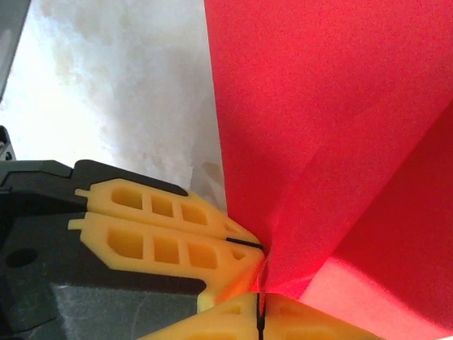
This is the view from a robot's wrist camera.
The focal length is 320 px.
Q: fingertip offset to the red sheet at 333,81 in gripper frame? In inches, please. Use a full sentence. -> Using the gripper's own axes, the move from the fingertips to the red sheet at 333,81 is 0.7 inches right, 2.4 inches up and 0.8 inches forward.
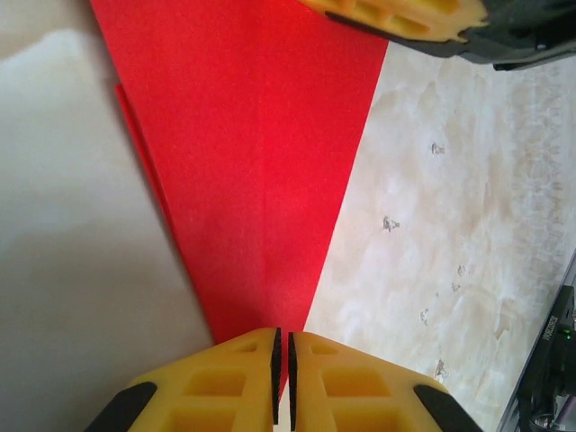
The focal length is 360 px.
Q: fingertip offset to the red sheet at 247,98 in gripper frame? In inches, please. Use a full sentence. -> Using the gripper's own axes, the move from the fingertips to the red sheet at 247,98 is 0.4 inches left, 2.4 inches up and 0.9 inches forward.
